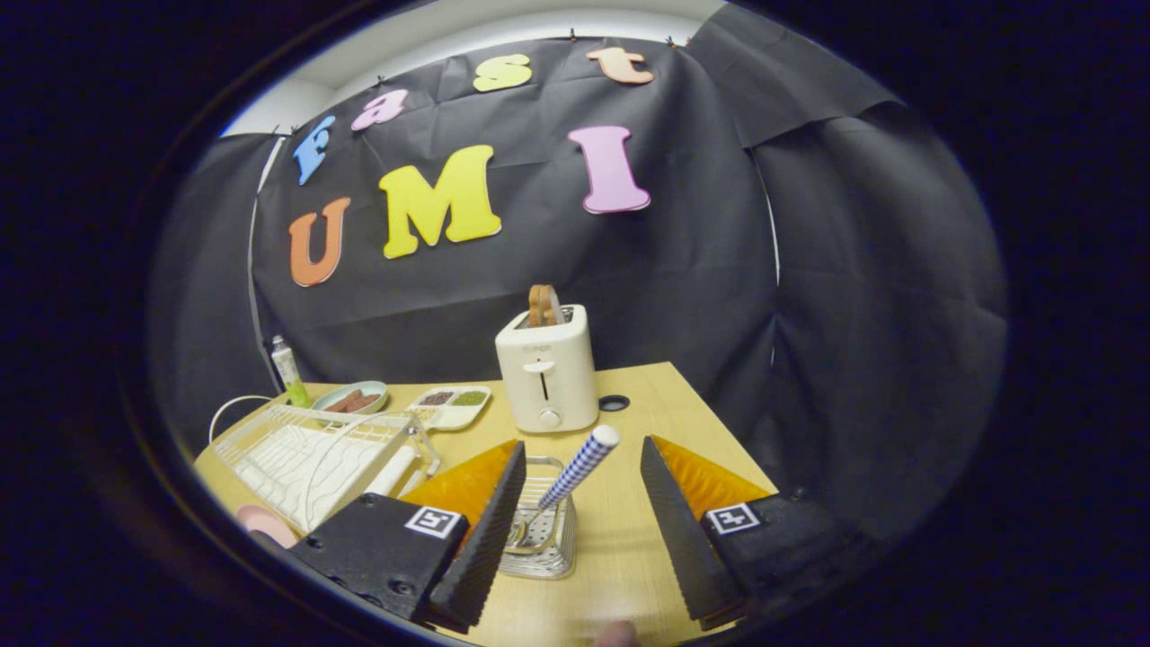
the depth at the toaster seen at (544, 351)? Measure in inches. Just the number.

13.8

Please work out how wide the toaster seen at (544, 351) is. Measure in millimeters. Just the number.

122

